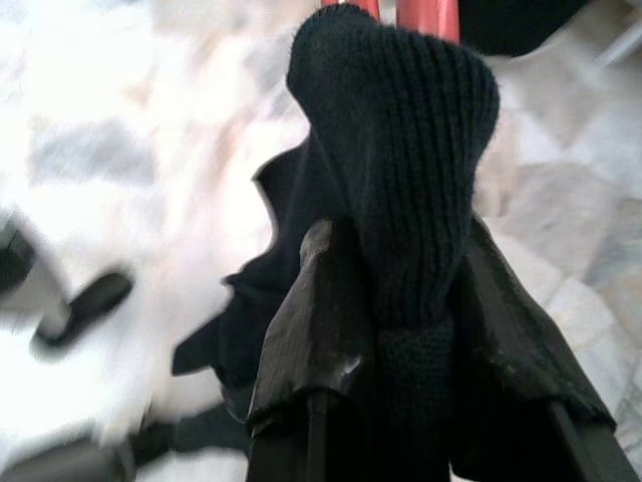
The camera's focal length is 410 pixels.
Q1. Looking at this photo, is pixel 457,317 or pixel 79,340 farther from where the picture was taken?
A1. Pixel 79,340.

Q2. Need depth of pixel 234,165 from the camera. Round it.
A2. Maybe 91 centimeters.

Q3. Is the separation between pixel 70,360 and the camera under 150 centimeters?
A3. Yes.

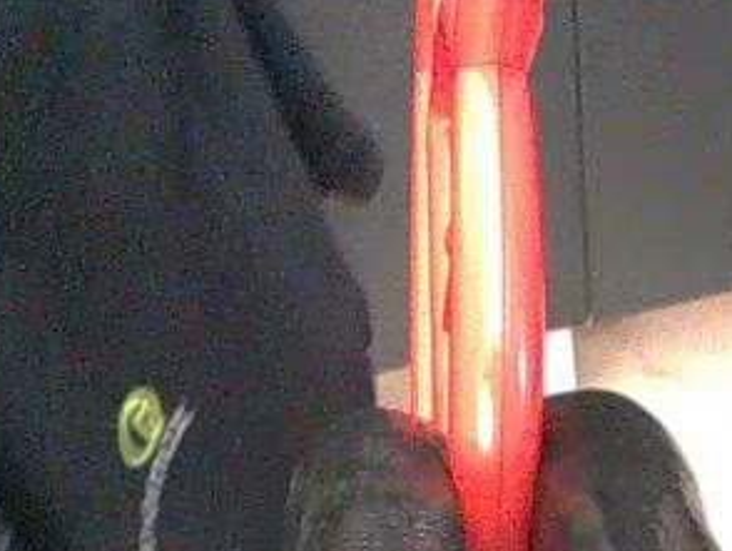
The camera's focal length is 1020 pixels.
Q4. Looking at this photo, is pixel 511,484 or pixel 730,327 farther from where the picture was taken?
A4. Pixel 730,327.

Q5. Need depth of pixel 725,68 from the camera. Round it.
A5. Maybe 62 centimeters.

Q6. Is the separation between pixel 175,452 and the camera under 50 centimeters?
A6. Yes.

